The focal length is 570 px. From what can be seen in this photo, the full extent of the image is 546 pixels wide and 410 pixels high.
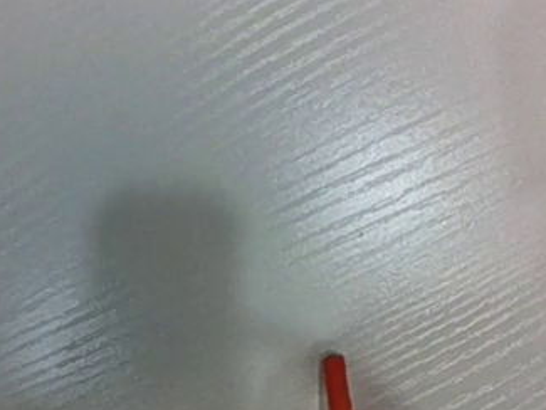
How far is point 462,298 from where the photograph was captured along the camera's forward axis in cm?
14.3

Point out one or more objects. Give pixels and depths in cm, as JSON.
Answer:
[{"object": "worktop", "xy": [429, 118], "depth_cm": 14.5}]

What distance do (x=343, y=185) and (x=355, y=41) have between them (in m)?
0.038

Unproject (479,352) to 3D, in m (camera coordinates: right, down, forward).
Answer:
(0.055, 0.037, 0.142)

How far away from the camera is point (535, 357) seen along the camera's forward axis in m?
0.142

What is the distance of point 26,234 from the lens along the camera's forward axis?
145 millimetres

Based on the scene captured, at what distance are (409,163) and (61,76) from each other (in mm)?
95

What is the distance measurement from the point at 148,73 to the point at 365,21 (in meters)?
0.059

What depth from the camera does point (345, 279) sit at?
14.3cm

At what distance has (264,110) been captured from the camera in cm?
14.5

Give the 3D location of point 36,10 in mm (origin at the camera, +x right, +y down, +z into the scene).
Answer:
(-66, -57, 148)

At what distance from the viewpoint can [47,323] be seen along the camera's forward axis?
0.144 metres

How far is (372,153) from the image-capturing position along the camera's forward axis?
145 millimetres

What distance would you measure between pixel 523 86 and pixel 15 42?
14.0 centimetres

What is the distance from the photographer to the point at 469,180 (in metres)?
0.144
